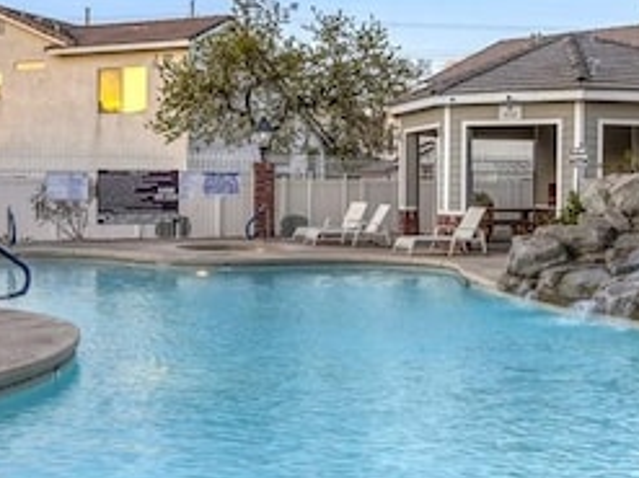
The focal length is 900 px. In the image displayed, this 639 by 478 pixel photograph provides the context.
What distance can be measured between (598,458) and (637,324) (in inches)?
197

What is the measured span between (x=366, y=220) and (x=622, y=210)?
956cm

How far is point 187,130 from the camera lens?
23.2 metres

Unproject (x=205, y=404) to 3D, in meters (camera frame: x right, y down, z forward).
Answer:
(-0.89, 1.31, 7.15)

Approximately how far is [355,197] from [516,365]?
14780mm

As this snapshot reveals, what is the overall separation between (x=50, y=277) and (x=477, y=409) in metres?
10.4

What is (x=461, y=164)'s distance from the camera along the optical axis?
1957 cm

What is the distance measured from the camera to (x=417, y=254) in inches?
705

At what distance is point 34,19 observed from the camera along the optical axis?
1066 inches

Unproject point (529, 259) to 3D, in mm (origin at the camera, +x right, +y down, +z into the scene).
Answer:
(2983, 298, 12688)

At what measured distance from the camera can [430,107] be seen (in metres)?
19.9

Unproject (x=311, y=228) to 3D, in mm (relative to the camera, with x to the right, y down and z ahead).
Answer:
(-157, -234, 21324)

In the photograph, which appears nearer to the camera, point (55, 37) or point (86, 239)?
point (86, 239)

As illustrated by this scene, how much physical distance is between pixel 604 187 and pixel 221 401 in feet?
27.1

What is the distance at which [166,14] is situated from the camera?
2913 centimetres

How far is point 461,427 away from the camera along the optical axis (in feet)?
21.3

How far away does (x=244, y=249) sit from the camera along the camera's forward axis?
18924 mm

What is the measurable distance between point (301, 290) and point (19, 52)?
1650 centimetres

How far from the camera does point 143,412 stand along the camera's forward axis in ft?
22.6
